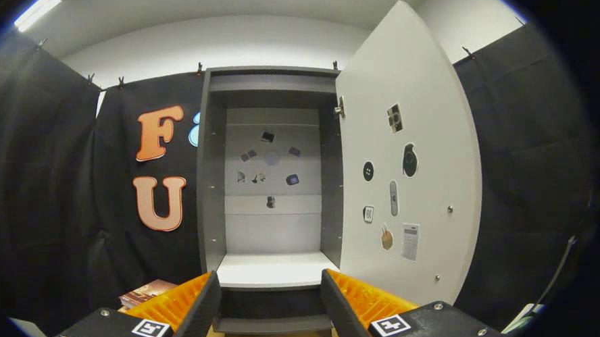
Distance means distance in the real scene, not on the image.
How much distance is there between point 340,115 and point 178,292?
507 mm

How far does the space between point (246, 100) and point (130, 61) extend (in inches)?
46.50

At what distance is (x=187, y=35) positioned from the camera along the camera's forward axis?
3.616 feet

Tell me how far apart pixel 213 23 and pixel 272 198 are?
147.2cm

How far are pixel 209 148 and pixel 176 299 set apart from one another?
1.562 ft

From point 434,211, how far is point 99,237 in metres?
1.24

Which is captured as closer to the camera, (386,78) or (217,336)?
(386,78)

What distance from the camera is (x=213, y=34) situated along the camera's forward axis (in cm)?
113.9

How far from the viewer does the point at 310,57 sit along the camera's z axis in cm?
122.3

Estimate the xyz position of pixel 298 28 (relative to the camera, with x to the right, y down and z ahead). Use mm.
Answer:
(31, -1151, 1276)

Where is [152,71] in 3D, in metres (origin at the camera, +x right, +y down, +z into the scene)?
(-0.857, -0.700, 0.998)

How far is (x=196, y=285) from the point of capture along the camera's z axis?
0.366 feet

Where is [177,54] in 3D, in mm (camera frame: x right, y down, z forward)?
(-728, -848, 1055)

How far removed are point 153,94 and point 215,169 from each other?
2.569ft

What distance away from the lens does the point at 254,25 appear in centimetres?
121.4

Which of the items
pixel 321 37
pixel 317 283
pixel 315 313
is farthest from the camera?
pixel 321 37

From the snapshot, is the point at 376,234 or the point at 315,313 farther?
the point at 315,313

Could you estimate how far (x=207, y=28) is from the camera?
3.749 feet

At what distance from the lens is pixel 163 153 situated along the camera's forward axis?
0.88 meters

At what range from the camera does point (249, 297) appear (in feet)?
2.07

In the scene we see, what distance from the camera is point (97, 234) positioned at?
2.231 ft

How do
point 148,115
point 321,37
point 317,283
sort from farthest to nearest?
point 321,37
point 148,115
point 317,283

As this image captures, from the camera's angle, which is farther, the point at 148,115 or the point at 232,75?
the point at 148,115
